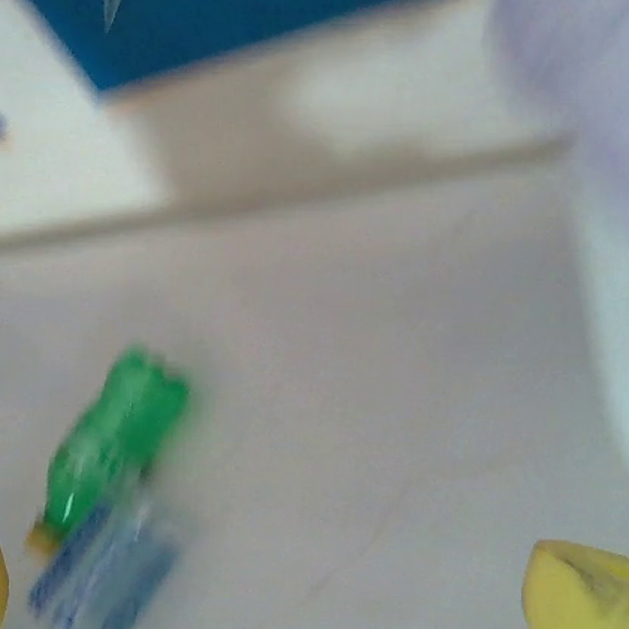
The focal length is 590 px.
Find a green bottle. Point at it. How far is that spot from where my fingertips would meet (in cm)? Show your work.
Where the fingertips would meet: at (265, 568), depth ≈ 9.4 cm
Green bottle: at (115, 440), depth ≈ 40.6 cm
Forward = object depth - fingertip depth = 40.6 - 9.4 = 31.2 cm
Right of the fingertips ≈ -9.9 cm
Down from the fingertips ≈ 2.3 cm
Straight-line distance = sqrt(forward^2 + right^2 + down^2) = sqrt(31.2^2 + (-9.9)^2 + 2.3^2) = 32.8 cm
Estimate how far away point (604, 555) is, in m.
0.085
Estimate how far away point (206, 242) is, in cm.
55.6
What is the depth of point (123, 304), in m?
0.566
